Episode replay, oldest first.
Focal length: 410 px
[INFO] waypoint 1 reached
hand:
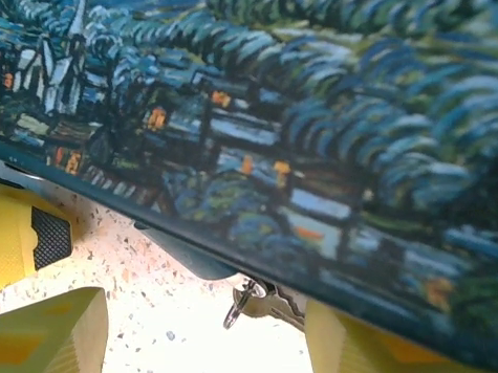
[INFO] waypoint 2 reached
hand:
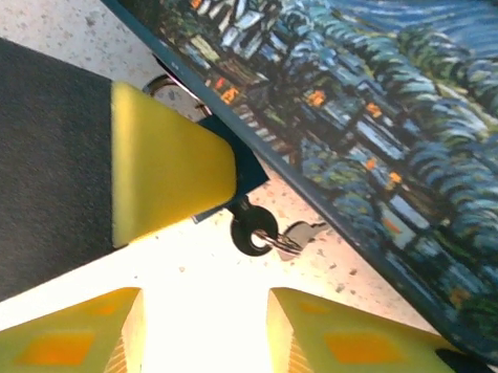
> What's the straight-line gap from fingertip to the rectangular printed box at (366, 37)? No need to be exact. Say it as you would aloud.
seven centimetres
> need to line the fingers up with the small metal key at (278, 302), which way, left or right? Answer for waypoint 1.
right
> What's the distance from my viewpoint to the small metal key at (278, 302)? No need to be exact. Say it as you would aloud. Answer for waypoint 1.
twelve centimetres
